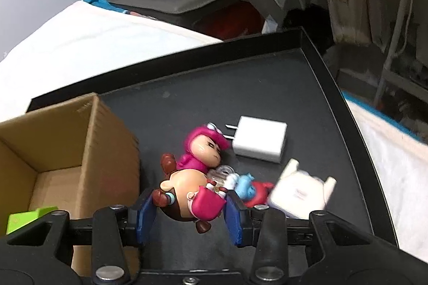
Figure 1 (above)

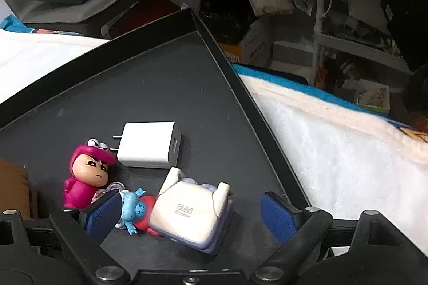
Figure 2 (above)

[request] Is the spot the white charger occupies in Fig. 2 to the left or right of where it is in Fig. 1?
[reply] left
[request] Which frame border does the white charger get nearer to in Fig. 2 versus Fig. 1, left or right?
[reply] left
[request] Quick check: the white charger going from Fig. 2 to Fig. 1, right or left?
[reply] right
